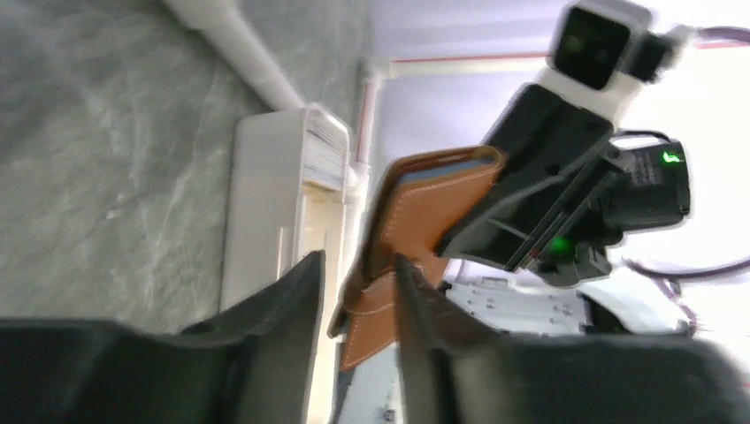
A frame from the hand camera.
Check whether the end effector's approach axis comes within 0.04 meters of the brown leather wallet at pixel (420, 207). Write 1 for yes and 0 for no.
1
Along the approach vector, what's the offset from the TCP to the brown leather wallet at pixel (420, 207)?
Something like 21 millimeters.
